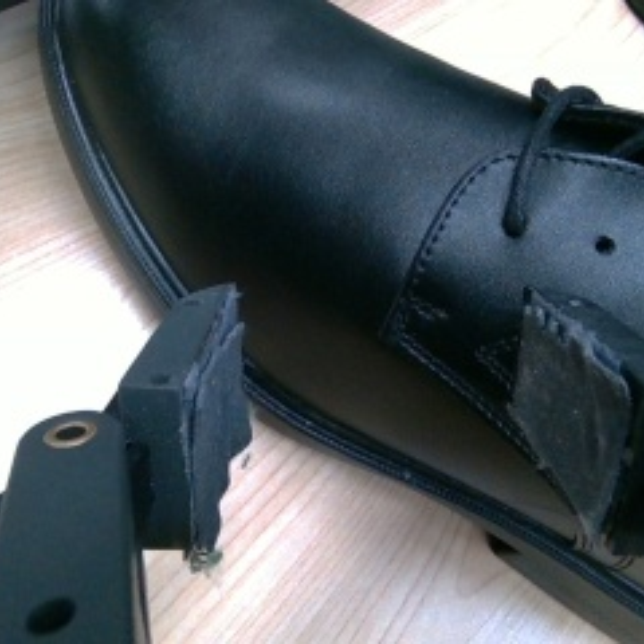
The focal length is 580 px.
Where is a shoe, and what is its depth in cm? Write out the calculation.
Pixel: (307, 167)
Endpoints: (332, 450), (566, 90)
Span in the image = sqrt((566 - 332)^2 + (450 - 90)^2) = 429 px
Actual span: about 10.3 cm
Distance = focal length * actual span / span in the image = 580 * 10.3 / 429 = 13.9 cm
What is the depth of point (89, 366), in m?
0.156
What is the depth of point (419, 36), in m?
0.241
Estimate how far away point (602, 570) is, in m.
0.147
